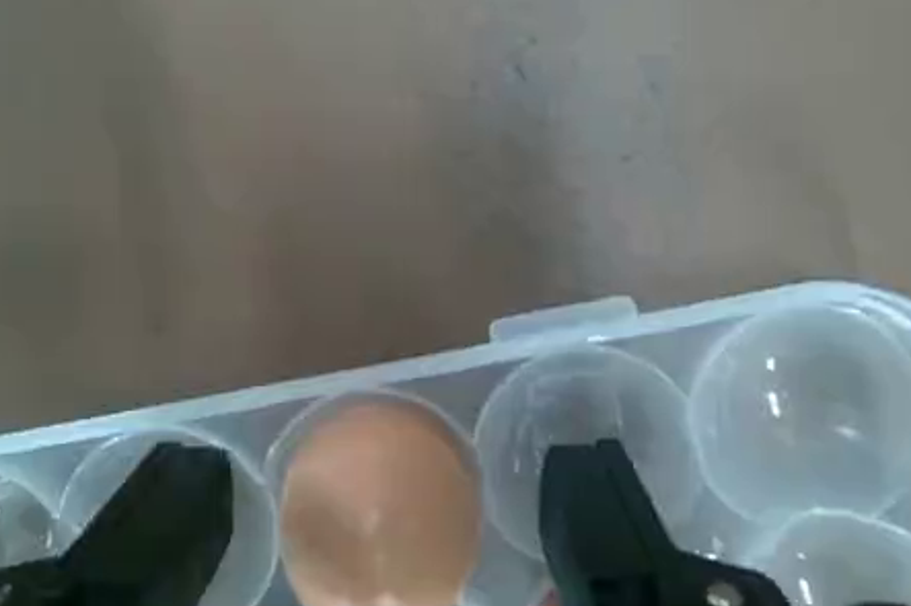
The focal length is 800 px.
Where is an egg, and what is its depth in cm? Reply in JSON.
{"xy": [383, 491], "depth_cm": 15.7}
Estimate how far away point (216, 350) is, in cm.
20.2
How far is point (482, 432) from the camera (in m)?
0.177
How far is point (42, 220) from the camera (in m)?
0.202
